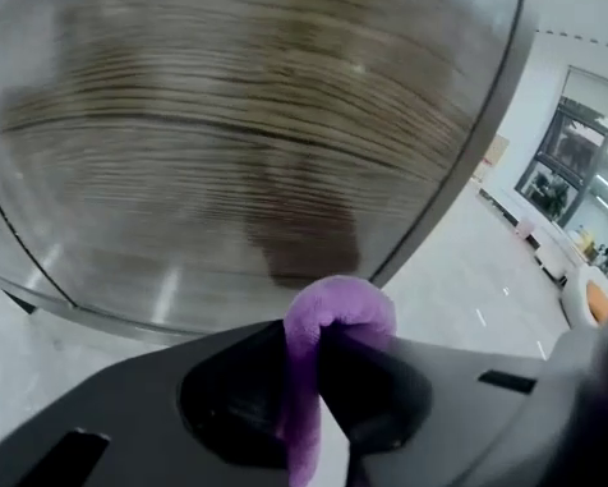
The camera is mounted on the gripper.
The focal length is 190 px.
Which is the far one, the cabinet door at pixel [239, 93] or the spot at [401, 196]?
the spot at [401, 196]

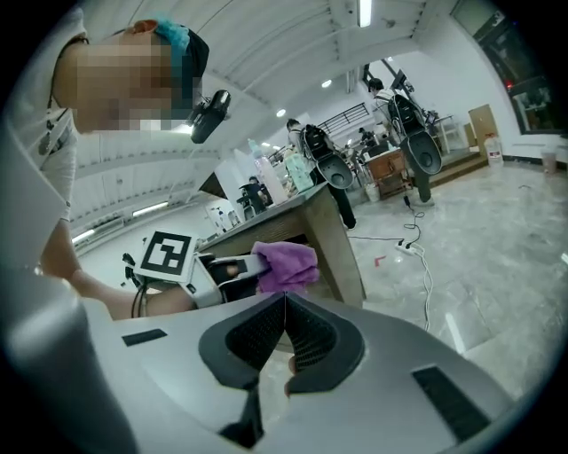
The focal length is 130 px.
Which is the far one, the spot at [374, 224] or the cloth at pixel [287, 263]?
the spot at [374, 224]

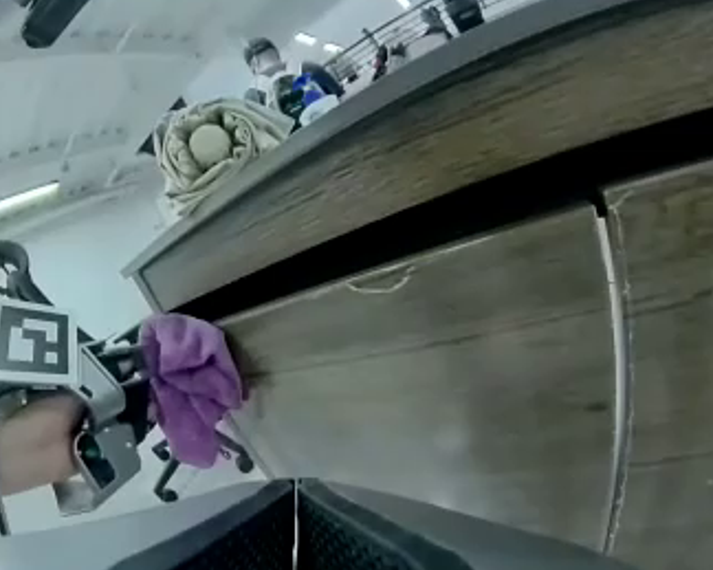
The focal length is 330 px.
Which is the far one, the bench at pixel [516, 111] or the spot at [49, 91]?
the spot at [49, 91]

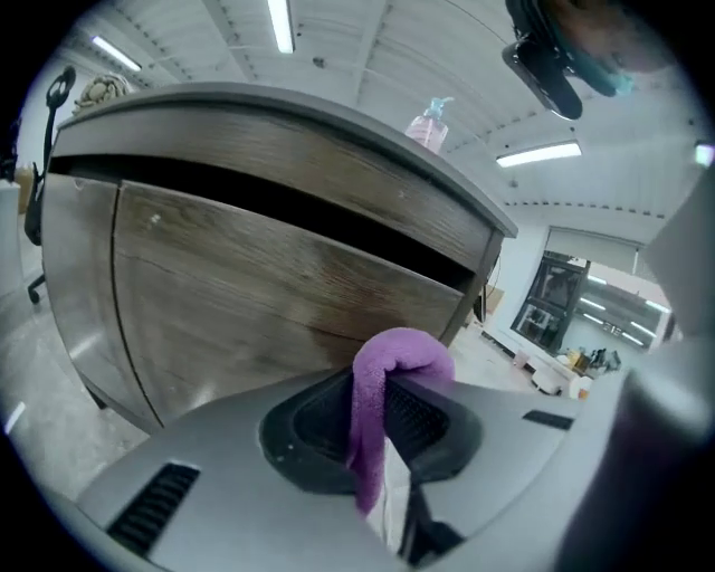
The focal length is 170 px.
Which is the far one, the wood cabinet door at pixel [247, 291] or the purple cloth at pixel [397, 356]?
the wood cabinet door

